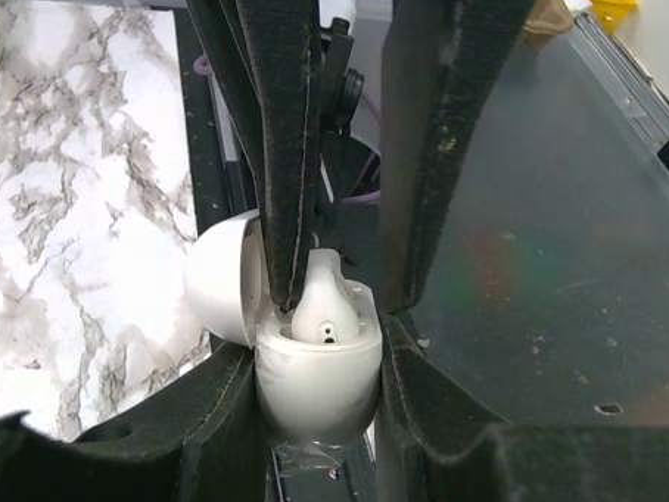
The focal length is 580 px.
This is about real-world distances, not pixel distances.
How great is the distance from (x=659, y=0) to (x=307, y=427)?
288.1 cm

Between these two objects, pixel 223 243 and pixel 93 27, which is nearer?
pixel 223 243

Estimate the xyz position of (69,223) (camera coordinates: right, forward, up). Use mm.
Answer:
(-196, 432, 21)

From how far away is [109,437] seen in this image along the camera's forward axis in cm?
7.3

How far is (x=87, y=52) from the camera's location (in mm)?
556

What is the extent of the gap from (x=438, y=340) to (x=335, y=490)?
142 mm

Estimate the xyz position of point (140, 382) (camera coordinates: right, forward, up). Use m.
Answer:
(-0.123, 0.369, -0.084)

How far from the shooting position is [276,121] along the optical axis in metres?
0.093

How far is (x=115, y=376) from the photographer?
36.8 cm

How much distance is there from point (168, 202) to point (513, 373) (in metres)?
0.302

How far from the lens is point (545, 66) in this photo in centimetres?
75.0

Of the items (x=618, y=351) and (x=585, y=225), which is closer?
(x=618, y=351)

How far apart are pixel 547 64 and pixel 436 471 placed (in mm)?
803

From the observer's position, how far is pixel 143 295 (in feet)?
1.342

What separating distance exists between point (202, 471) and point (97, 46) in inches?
23.12

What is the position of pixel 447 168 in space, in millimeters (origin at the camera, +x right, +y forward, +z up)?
(20, 101, 14)

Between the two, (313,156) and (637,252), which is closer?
(313,156)

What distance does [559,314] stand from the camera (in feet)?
1.596

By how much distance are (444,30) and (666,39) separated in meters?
2.775

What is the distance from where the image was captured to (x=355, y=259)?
0.472 metres

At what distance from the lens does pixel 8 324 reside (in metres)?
0.372

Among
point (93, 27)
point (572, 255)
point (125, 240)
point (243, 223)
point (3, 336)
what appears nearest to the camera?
point (243, 223)

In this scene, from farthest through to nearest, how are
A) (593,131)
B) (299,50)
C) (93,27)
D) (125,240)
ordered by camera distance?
(593,131)
(93,27)
(125,240)
(299,50)
